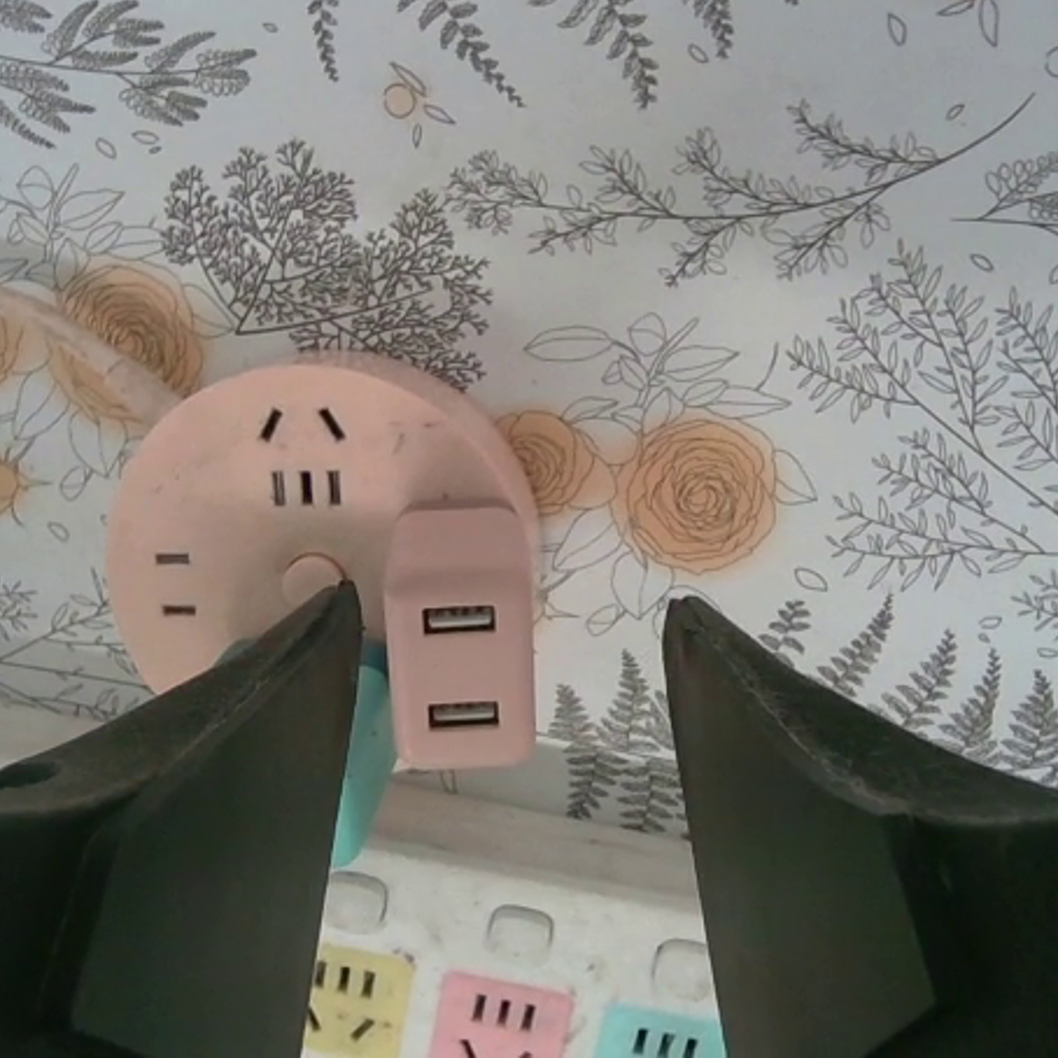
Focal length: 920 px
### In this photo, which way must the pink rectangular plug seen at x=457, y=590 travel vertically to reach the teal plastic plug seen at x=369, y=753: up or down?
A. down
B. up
A. down

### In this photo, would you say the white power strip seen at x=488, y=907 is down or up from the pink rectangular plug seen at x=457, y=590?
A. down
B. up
A. down

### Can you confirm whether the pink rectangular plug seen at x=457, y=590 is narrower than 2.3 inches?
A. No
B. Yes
B. Yes

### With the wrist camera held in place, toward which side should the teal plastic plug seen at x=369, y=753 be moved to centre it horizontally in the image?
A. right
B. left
A. right

